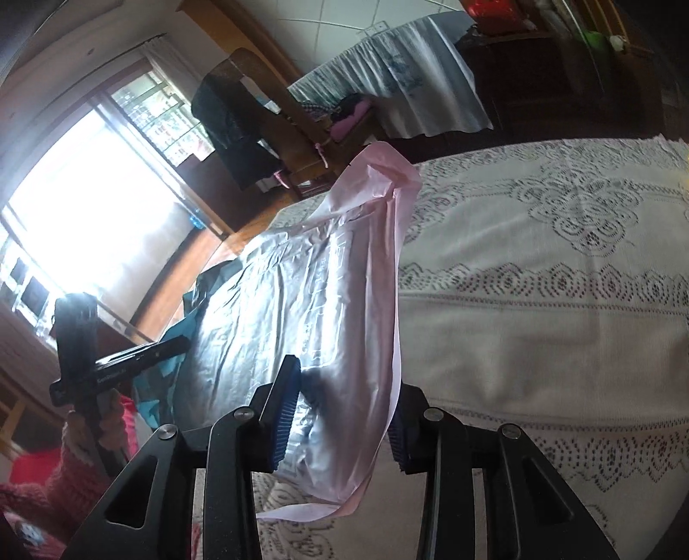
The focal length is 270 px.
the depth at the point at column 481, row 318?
17.6 centimetres.
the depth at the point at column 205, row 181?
222.5 centimetres.
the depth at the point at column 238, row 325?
19.1 centimetres.
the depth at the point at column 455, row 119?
87.2 centimetres.
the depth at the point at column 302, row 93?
105.5 centimetres.
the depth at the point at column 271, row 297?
17.6 centimetres.
